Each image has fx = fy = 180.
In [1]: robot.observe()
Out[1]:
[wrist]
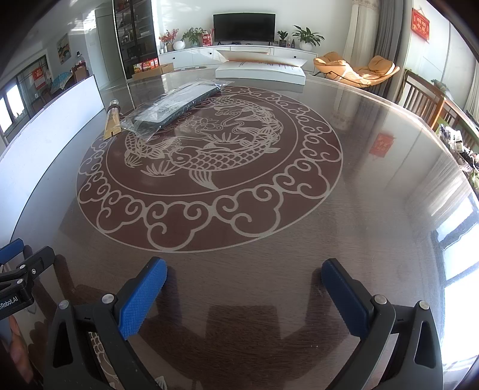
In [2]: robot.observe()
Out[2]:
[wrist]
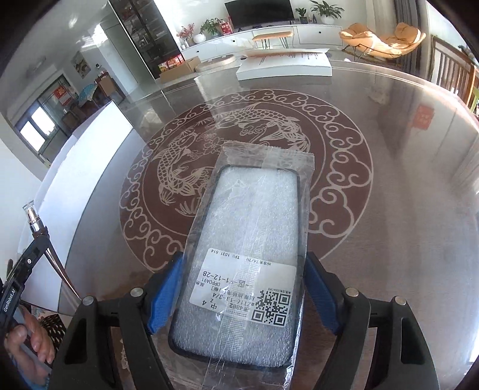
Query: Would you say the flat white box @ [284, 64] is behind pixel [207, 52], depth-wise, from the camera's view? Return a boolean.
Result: false
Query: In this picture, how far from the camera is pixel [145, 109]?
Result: 42.3 cm
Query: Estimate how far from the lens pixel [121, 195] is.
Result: 24.3 cm
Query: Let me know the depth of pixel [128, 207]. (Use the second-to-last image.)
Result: 14.3 cm
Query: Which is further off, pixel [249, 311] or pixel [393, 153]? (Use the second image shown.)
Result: pixel [393, 153]
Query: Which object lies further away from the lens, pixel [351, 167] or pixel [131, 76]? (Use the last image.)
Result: pixel [131, 76]
